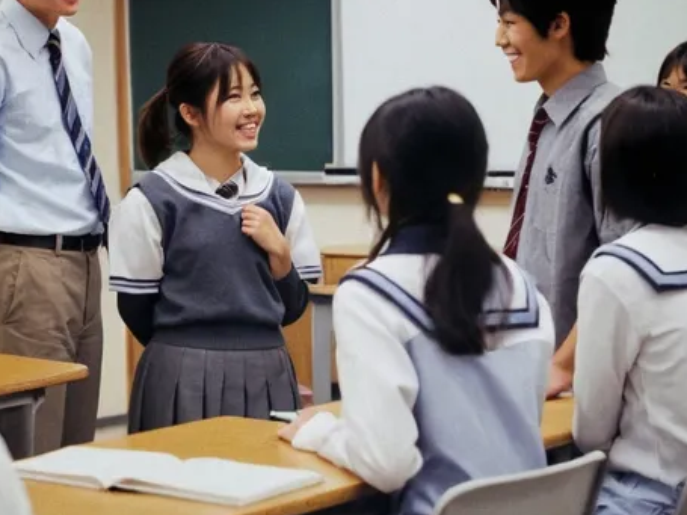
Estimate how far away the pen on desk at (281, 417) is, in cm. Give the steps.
Endpoints: (269, 416), (296, 417)
Physical size: about 5.0 cm
Size in pixels = sqrt((296 - 269)^2 + (417 - 416)^2) = 27 px
Focal length: about 1530 px
Distance from the camera = focal length * physical size / size in pixels = 1530 * 5.0 / 27 = 283.3 cm
